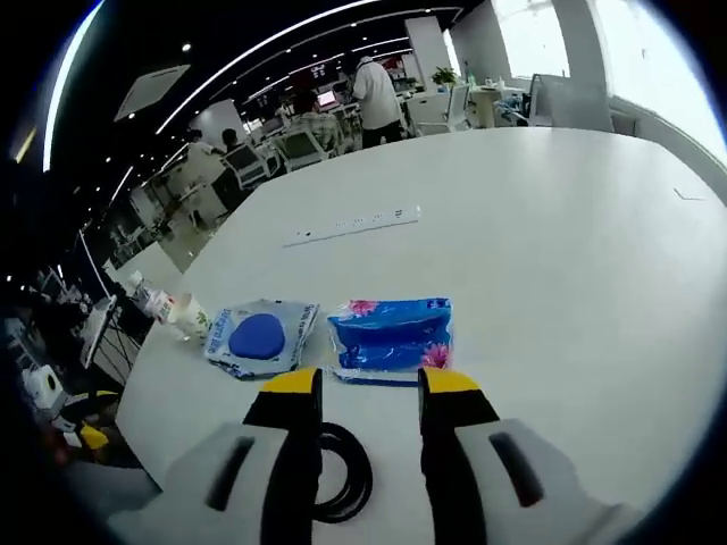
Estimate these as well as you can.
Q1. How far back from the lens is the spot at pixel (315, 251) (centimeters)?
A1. Roughly 45.6 cm from the viewpoint.

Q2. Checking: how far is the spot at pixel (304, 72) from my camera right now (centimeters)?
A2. Looks like 216.3 cm.

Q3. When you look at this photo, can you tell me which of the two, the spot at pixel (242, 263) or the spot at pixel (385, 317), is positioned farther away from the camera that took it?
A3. The spot at pixel (242, 263) is farther.

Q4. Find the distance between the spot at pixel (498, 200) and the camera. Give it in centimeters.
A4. Around 40.1 cm.

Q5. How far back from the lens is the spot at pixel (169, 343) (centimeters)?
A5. Depth: 39.7 cm.

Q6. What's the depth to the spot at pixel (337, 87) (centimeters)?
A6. 243.0 cm from the camera.

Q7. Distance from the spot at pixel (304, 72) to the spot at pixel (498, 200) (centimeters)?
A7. I'd say 306.9 cm.

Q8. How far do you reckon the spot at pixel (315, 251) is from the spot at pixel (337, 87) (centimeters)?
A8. Straight line: 302.3 cm.

